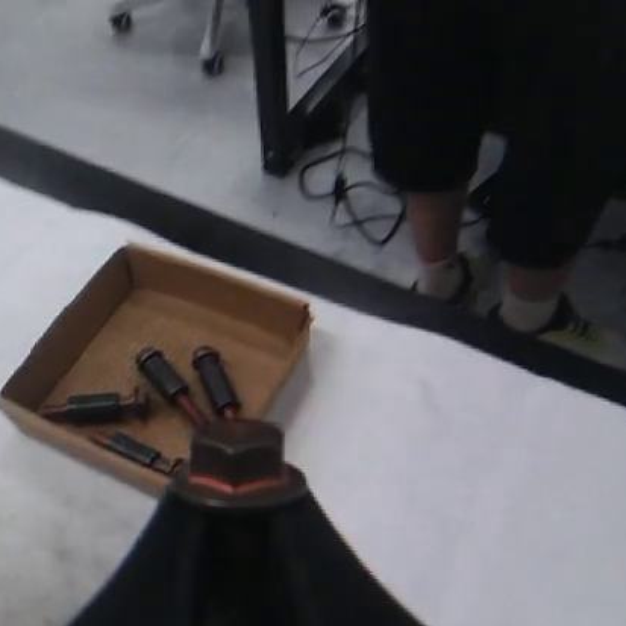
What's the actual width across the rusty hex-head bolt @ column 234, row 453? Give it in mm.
14 millimeters.
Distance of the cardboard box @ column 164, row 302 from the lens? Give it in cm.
56.6 centimeters.
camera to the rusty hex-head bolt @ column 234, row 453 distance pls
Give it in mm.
107 millimeters.
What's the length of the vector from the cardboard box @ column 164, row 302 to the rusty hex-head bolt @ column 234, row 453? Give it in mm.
465 millimeters.
